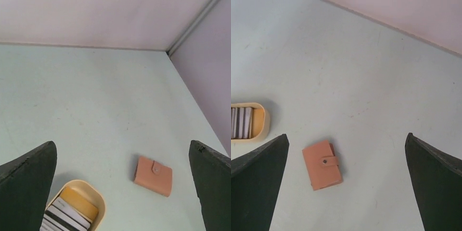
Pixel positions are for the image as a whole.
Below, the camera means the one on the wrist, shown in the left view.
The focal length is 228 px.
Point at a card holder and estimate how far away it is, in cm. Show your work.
Pixel: (153, 175)
Opposite edges: (148, 189), (160, 163)
Size in the image = √((160 - 148)² + (189 - 163)²) = 29 px
Physical size ≈ 7.7 cm
Depth = focal length · physical size / size in the image = 228 · 7.7 / 29 = 60.5 cm
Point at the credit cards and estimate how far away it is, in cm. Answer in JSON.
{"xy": [63, 223], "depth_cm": 42.3}
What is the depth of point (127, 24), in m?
0.75
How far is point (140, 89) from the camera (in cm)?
77.7
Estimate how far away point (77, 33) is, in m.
0.69
